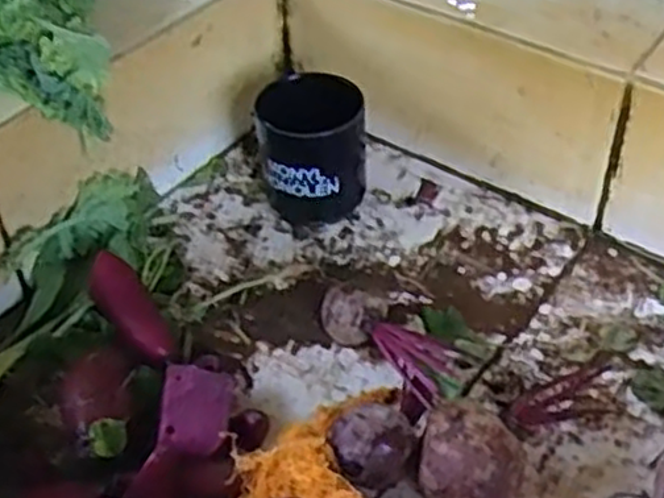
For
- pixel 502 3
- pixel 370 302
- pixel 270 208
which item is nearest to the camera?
pixel 370 302

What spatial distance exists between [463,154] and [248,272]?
0.206 m

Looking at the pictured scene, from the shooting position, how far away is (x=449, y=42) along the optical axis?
66.7 centimetres

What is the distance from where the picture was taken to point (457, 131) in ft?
2.368

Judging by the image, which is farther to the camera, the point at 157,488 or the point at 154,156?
the point at 154,156

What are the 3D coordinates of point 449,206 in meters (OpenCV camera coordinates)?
(0.095, -0.035, 0.717)

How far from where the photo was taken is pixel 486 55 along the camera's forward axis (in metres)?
0.661

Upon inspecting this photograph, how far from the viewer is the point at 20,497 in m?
0.501

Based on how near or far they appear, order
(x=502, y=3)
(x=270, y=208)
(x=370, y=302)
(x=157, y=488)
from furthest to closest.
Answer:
1. (x=270, y=208)
2. (x=502, y=3)
3. (x=370, y=302)
4. (x=157, y=488)

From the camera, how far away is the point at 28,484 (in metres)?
0.502

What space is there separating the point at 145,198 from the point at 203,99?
9.9 cm

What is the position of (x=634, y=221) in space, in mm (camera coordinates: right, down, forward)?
(224, -20, 658)

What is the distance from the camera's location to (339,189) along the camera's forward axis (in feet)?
2.261

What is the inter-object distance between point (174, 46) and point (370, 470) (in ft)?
1.178

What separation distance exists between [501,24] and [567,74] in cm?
6.2

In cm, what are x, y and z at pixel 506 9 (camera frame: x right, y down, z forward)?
(12.7, -17.4, 65.0)

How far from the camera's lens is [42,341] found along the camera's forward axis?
0.603 metres

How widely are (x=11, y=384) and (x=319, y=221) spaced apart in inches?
10.49

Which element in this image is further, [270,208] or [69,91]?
[270,208]

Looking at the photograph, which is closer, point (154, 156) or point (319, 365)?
point (319, 365)

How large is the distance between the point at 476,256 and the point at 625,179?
12.0cm

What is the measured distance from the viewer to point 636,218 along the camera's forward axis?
2.150 feet

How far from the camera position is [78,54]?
1.927 feet
